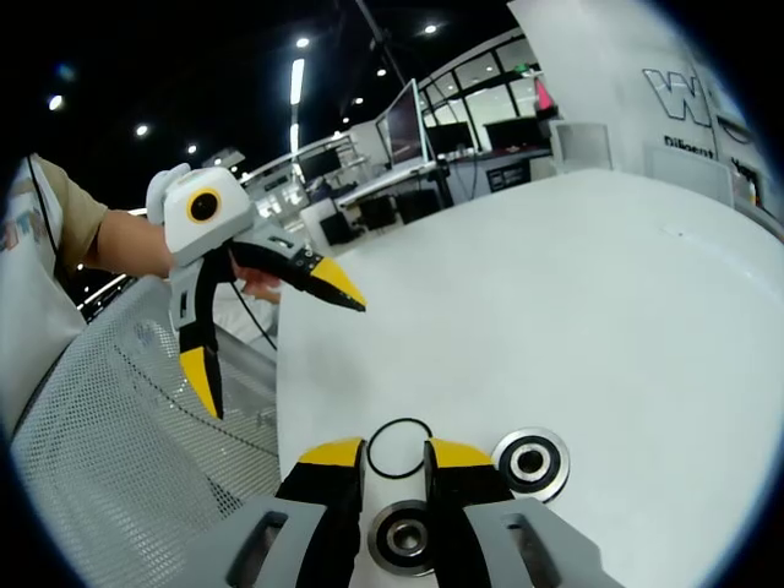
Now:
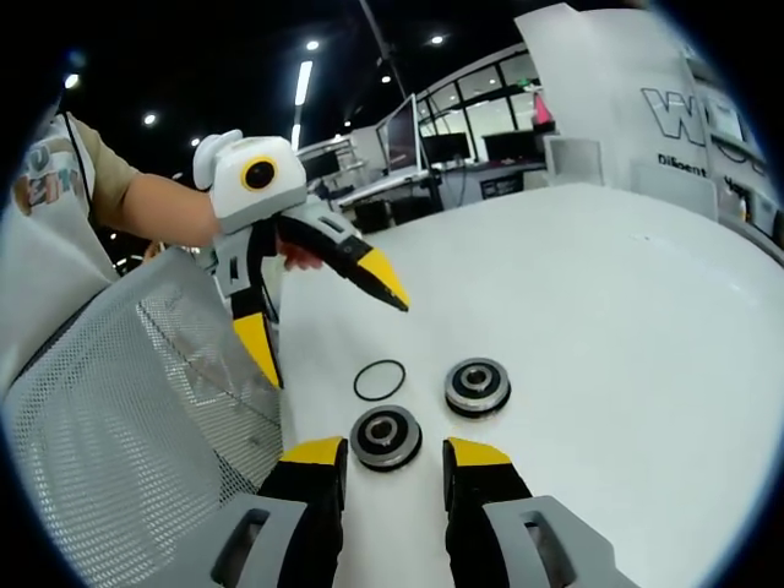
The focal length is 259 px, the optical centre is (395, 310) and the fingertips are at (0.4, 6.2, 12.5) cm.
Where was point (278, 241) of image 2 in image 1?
[235, 266]
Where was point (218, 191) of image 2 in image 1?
[168, 227]
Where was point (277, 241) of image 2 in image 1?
[234, 266]
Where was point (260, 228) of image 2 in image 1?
[212, 257]
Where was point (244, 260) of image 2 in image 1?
[193, 293]
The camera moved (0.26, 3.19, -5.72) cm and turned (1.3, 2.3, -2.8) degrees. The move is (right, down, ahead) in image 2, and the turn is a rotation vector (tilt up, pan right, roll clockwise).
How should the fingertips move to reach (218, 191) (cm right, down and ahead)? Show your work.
Match in image 1: (168, 227)
Lens distortion: too large to triangulate
Depth ≈ 13.4 cm
Right of the camera ≈ -12.2 cm
Down from the camera ≈ -8.2 cm
From the fingertips = (right, down, depth) - fingertips = (-12.2, -8.2, 13.4) - (0.4, 6.2, 12.5) = (-12.6, -14.4, 0.9) cm
Is that point where the fingertips would close? no
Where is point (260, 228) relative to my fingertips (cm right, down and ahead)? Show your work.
Match in image 1: (212, 257)
Lens distortion: too large to triangulate
Depth ≈ 18.8 cm
Right of the camera ≈ -11.3 cm
Down from the camera ≈ -6.9 cm
From the fingertips = (right, down, depth) - fingertips = (-11.3, -6.9, 18.8) - (0.4, 6.2, 12.5) = (-11.7, -13.1, 6.3) cm
Is that point where the fingertips would close? no
